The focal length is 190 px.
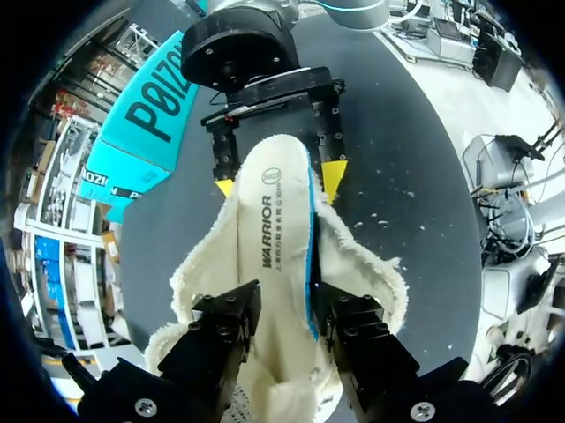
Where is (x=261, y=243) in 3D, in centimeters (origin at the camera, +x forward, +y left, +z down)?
(12.6, 1.8, 1.8)

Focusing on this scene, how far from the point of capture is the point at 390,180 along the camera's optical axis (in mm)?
148

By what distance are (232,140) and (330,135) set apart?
0.091 metres

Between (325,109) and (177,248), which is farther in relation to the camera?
(177,248)

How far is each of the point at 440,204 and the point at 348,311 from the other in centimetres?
13.5

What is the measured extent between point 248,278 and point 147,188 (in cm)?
29.9

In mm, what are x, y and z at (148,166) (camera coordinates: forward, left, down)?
(229, 222, -79)

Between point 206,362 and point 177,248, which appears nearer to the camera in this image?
point 206,362

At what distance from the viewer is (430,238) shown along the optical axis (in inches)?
5.00

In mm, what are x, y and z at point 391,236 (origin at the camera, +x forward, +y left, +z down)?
(140, -87, 17)

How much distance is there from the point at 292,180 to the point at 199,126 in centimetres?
22.2

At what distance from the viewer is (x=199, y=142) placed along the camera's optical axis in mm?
243

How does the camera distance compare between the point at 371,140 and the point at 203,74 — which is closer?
the point at 203,74

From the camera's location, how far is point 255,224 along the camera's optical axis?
13.1 cm

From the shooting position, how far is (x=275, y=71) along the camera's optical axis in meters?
0.115

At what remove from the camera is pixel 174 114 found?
26.3cm

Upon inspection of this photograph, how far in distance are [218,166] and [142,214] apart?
0.235 meters

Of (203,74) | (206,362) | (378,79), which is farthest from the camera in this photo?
(378,79)

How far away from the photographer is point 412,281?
0.412ft

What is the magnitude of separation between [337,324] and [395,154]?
157mm

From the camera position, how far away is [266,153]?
5.83 inches

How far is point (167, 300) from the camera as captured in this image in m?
0.213

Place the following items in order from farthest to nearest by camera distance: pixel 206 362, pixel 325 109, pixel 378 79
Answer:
pixel 378 79
pixel 325 109
pixel 206 362
